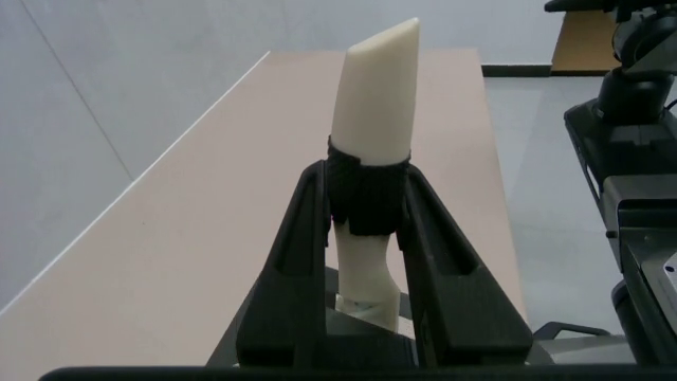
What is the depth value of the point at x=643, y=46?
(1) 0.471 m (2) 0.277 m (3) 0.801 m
1
